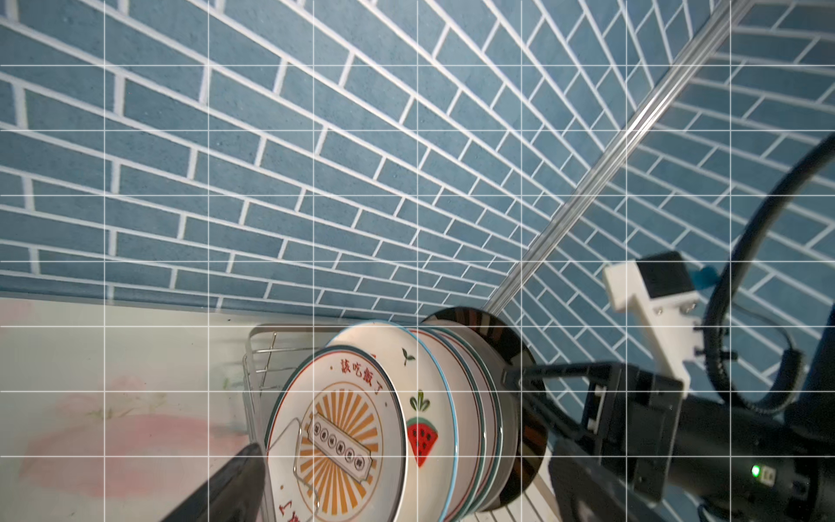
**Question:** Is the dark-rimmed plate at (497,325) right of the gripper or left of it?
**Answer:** Right

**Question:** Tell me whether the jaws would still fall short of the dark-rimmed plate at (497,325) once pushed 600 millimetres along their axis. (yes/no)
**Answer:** No

